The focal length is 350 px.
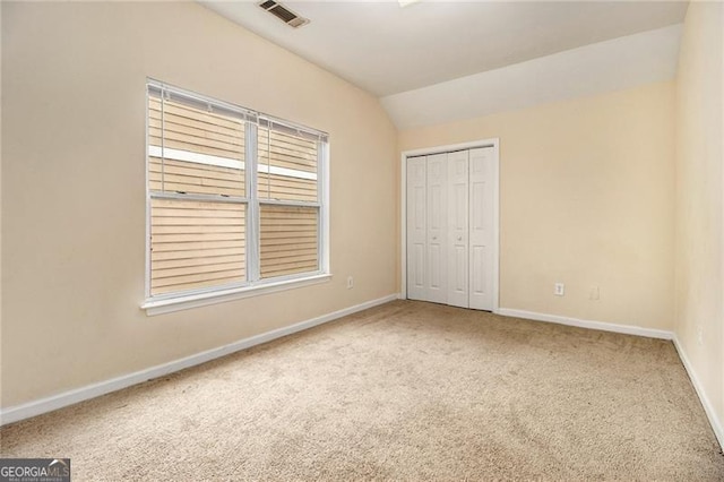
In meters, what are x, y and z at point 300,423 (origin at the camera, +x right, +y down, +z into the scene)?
(-0.33, 0.98, 1.86)

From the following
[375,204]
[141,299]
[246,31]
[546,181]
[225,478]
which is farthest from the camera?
[375,204]

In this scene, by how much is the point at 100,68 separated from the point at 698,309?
13.4ft

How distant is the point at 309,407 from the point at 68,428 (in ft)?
4.09

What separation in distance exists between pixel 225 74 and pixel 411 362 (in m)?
2.74

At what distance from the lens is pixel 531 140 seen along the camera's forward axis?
3.94 m

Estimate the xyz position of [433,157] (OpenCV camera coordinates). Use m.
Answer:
(0.97, -1.12, 4.69)

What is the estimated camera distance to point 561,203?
3768 mm

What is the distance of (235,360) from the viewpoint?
275 centimetres

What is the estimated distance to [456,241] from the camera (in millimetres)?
4520

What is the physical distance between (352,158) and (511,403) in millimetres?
3041

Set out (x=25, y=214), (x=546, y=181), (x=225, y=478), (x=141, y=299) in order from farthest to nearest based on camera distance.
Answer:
(x=546, y=181)
(x=141, y=299)
(x=25, y=214)
(x=225, y=478)

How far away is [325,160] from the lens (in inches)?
152

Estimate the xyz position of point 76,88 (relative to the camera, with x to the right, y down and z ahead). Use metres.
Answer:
(-1.69, -0.90, 2.06)

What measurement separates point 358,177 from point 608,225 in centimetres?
272

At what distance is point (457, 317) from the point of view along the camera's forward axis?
4039 millimetres

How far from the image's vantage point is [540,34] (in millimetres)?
3000

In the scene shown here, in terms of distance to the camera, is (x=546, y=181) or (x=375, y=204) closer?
(x=546, y=181)

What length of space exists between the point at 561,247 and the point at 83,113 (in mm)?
4291

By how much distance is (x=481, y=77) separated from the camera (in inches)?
150

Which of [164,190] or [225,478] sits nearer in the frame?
[225,478]

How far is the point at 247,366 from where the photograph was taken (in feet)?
8.64

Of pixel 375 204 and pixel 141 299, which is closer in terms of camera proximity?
pixel 141 299
